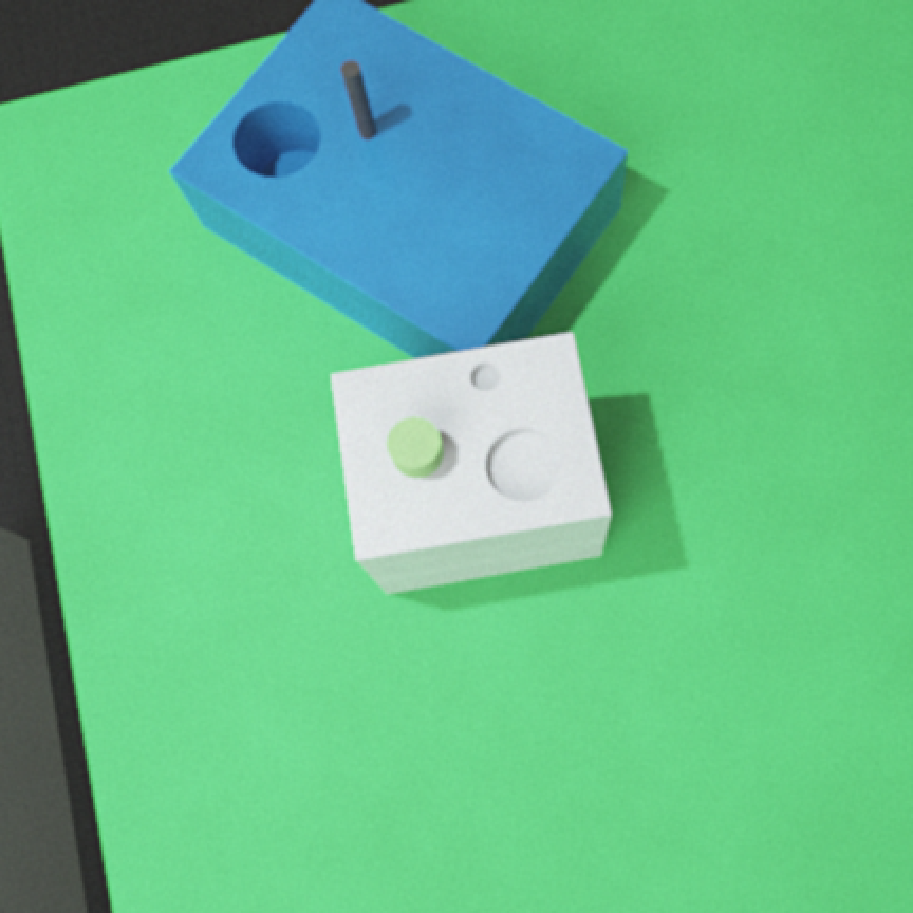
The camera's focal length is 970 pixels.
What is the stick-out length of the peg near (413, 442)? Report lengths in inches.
0.5
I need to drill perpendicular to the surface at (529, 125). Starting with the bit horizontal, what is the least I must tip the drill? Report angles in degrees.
90
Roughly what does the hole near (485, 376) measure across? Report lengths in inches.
0.5
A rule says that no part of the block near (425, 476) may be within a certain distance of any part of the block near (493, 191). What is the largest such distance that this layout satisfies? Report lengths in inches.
0.3
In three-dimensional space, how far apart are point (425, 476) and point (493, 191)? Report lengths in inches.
5.8
